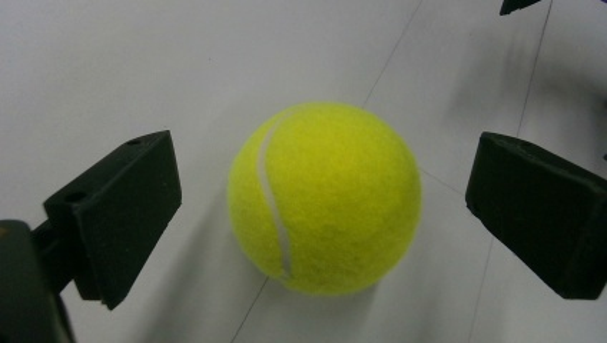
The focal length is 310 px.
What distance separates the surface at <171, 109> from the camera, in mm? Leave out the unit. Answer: 147
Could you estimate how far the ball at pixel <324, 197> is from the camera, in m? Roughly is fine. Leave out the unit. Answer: 0.08
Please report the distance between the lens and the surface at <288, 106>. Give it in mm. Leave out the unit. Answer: 164
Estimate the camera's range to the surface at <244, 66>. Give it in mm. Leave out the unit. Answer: 167
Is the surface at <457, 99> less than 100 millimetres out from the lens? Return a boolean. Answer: False
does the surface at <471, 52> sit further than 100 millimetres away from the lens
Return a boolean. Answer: True
